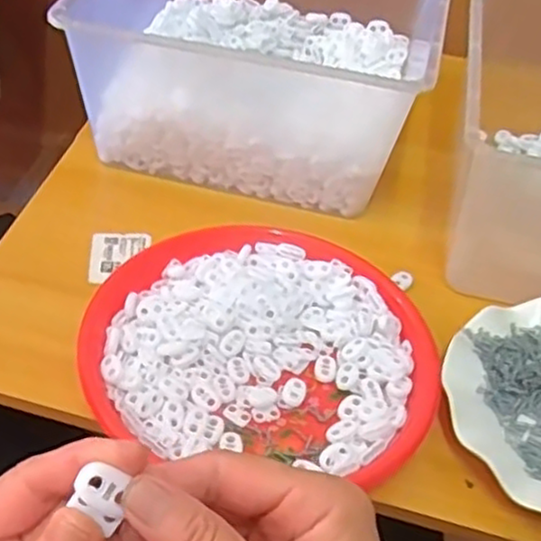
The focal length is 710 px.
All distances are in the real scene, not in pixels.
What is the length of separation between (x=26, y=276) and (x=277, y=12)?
386 millimetres

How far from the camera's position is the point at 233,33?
28.80 inches

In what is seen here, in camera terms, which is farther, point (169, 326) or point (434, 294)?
point (434, 294)

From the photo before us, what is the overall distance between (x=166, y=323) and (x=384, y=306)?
159mm

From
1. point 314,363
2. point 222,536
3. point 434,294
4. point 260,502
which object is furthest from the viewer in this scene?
point 434,294

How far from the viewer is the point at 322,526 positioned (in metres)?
0.229

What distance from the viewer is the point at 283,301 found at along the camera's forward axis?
525 mm

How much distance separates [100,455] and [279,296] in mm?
309

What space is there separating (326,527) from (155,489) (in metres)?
0.057

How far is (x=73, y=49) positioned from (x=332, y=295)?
28.7 cm

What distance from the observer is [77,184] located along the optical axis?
64.1 centimetres

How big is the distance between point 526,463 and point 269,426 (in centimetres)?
16.2

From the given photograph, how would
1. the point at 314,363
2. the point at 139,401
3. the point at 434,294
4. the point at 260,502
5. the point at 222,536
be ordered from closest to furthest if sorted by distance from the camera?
the point at 222,536
the point at 260,502
the point at 139,401
the point at 314,363
the point at 434,294

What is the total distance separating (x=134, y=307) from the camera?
511mm

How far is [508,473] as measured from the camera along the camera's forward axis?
44.8cm

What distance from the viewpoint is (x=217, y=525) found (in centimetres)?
22.0

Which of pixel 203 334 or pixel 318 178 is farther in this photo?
pixel 318 178

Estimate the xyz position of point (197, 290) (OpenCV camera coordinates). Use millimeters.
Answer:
(-54, 16, 522)

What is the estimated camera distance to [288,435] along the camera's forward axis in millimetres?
463

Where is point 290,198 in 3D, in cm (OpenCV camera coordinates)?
(1.6, -6.1, 62.5)

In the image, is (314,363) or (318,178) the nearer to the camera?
(314,363)

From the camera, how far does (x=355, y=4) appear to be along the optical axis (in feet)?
2.435

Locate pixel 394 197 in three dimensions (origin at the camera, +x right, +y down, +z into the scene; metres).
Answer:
(0.107, -0.062, 0.651)
